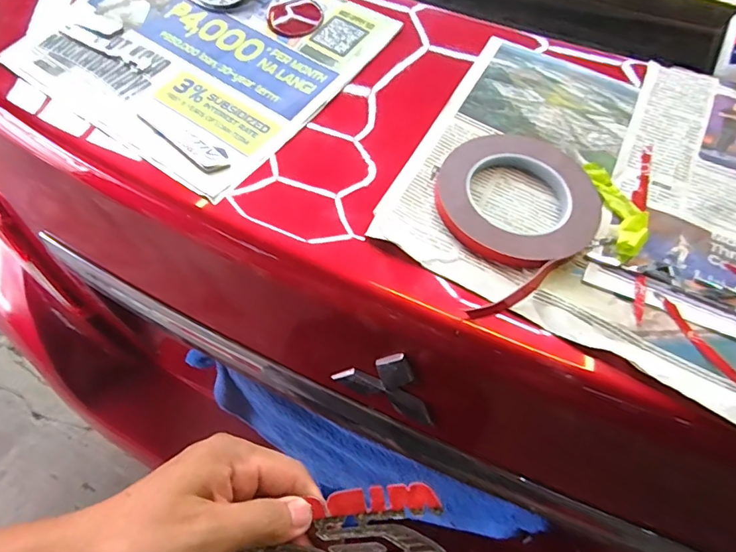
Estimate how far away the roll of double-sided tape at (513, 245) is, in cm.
37.3
